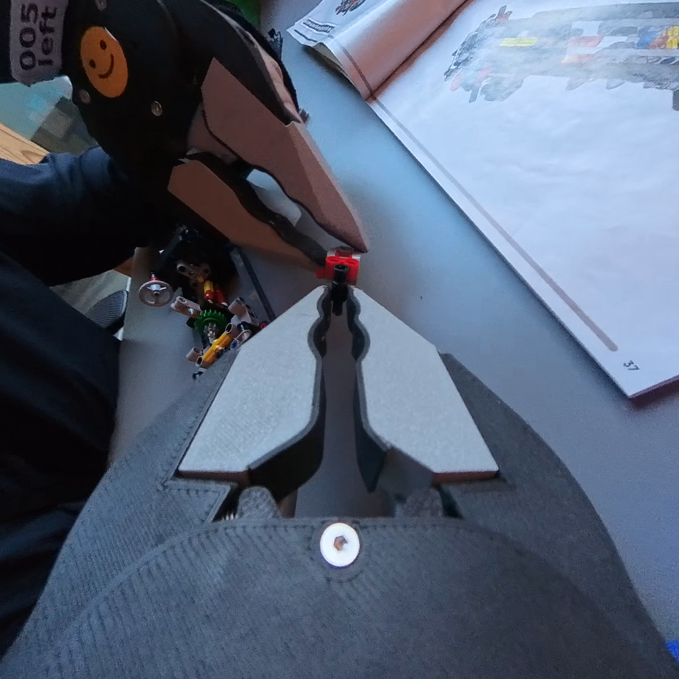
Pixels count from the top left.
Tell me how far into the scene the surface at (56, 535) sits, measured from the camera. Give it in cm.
22.9 cm
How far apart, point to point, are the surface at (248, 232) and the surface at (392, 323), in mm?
97 mm
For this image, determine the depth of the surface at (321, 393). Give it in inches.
3.4 in
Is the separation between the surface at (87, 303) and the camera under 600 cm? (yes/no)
Yes
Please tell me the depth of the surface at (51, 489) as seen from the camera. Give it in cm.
24.7 cm
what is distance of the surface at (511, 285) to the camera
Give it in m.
0.139 m
